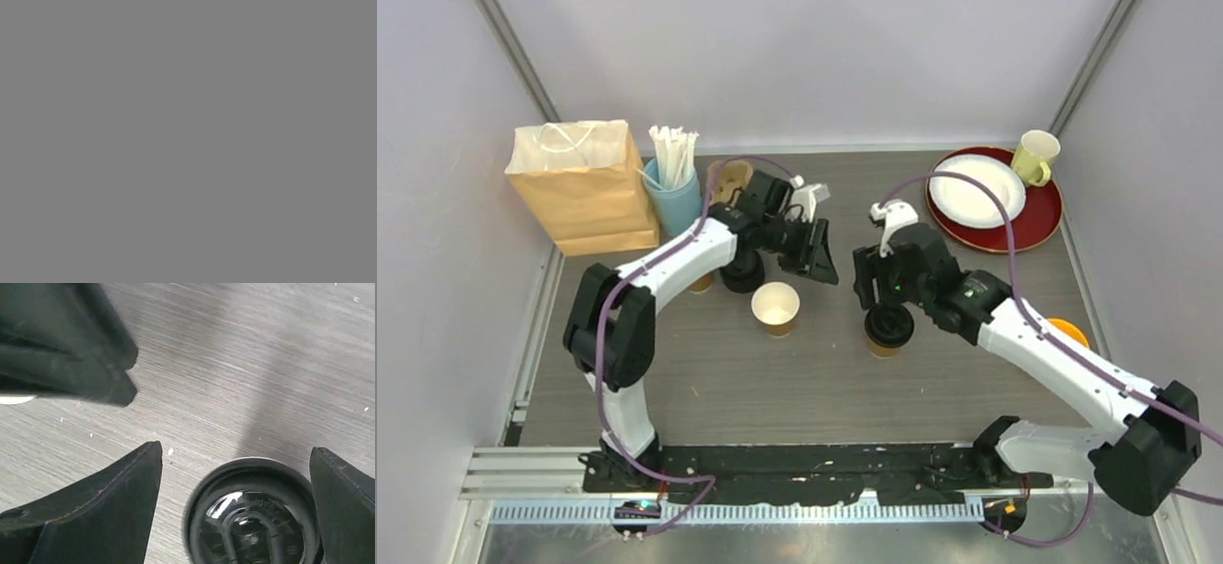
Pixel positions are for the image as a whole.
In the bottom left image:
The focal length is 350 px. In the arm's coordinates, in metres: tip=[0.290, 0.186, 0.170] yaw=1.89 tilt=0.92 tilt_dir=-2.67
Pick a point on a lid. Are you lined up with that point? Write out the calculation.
Lid: pixel (252, 540)
Where the gripper would land if it went straight down: (271, 440)
Offset right in the image ≈ 0.001 m
Offset up in the image ≈ -0.052 m
Image right, in the arm's axes = (cos(yaw), sin(yaw)) = (cos(1.89), sin(1.89)) = (-0.314, 0.949)
Image up, in the arm's axes = (-sin(yaw), cos(yaw)) = (-0.949, -0.314)
Move = offset right × image right + offset up × image up = 0.001 × (-0.314, 0.949) + (-0.052) × (-0.949, -0.314) = (0.049, 0.017) m
Goal = tip + move = (0.290, 0.186) + (0.049, 0.017) = (0.339, 0.203) m
Length of the move = √(0.049² + 0.017²) = 0.052 m
Lined up (within 0.02 m)? 0.052 ≥ 0.02, so no
